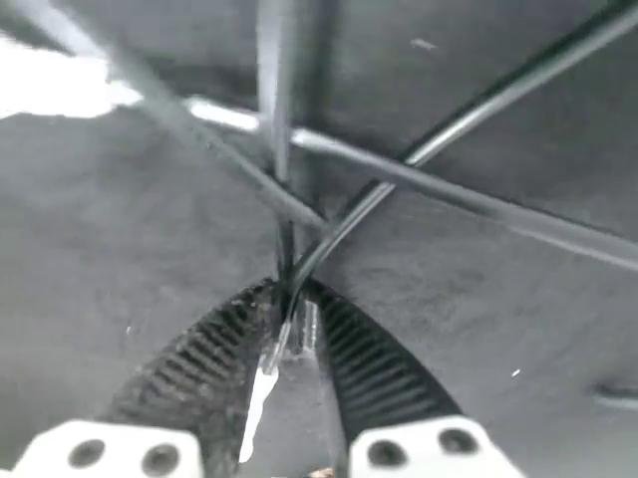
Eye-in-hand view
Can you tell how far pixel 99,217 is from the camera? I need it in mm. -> 123 millimetres
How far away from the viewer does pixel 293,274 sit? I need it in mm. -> 129 millimetres
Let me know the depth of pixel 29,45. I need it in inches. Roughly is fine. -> 4 inches
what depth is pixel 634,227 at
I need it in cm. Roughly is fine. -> 12 centimetres
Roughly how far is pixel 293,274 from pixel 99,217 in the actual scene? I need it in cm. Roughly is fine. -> 5 centimetres
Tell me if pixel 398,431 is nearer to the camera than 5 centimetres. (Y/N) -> N
